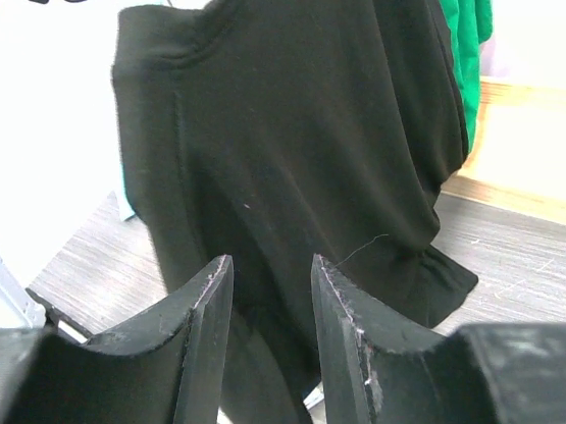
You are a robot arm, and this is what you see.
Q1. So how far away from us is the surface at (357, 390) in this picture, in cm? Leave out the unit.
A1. 6.6

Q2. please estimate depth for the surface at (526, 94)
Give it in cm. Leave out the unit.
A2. 69.4

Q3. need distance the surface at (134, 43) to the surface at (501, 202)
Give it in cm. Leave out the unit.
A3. 60.4

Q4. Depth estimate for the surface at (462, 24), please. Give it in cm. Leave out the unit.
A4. 57.4

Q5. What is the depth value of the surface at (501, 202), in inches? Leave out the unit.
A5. 24.0

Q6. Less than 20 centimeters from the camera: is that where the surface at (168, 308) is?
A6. yes

